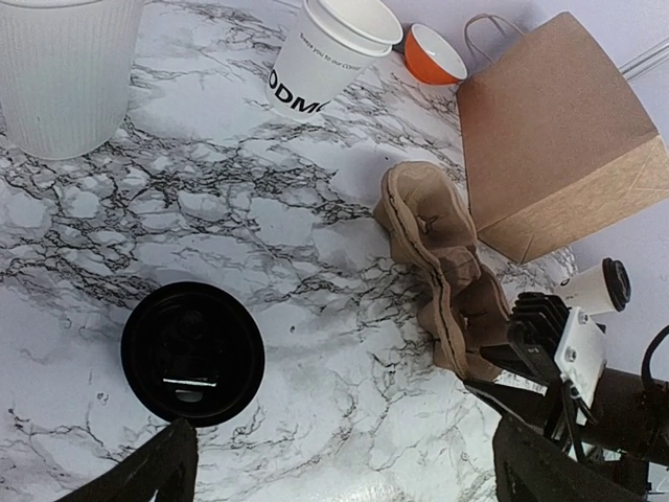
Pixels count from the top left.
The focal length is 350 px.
Operator: tell me up or down in the wrist image to point at the cup at (338, 37)
Reply in plain English.
Robot: For the fingers to point right at the cup at (338, 37), the wrist-cam view says move up.
Operator: How far away does the cup at (338, 37) sit from the point where this was shot? Reply in plain English.
Robot: By my estimate, the cup at (338, 37) is 23.3 centimeters from the camera.
Operator: Should the TCP slide left or right to align with the black lid at (191, 344)? Reply in plain English.
Robot: Relative to the end effector, the black lid at (191, 344) falls on the left.
Operator: What's the approach distance from the fingertips to the black lid at (191, 344)? Reply in plain English.
Robot: The axial distance from the jaws to the black lid at (191, 344) is 10.6 centimeters.
Operator: From the jaws, how far left or right is the cup at (338, 37)? Reply in plain English.
Robot: The lateral shift required before the jaws line up with the cup at (338, 37) is 0.4 centimeters left.
